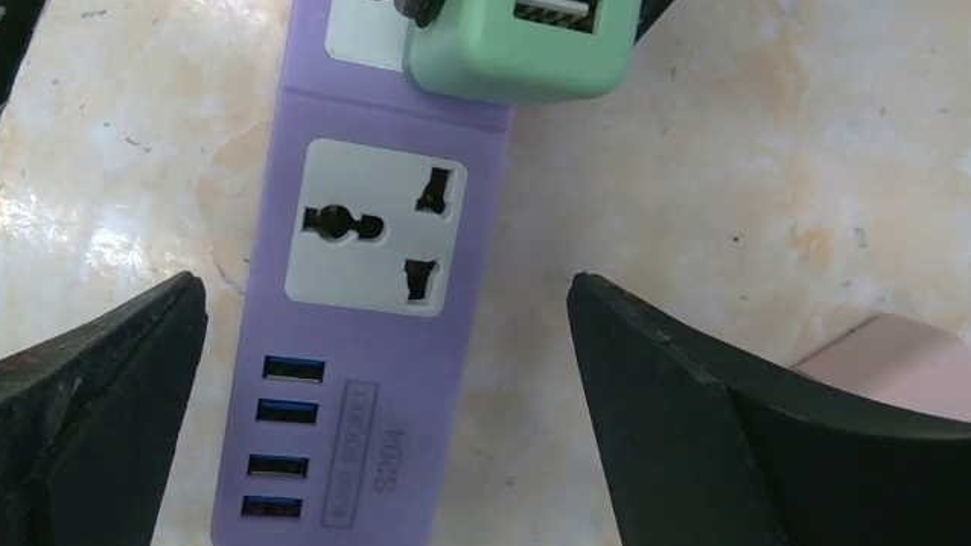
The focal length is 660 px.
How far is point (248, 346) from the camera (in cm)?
13.3
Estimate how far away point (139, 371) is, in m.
0.112
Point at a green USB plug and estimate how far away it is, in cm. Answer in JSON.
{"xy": [527, 43], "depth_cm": 8.8}
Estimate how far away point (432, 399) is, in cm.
14.0
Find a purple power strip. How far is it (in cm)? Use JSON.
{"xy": [343, 502], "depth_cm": 14.0}
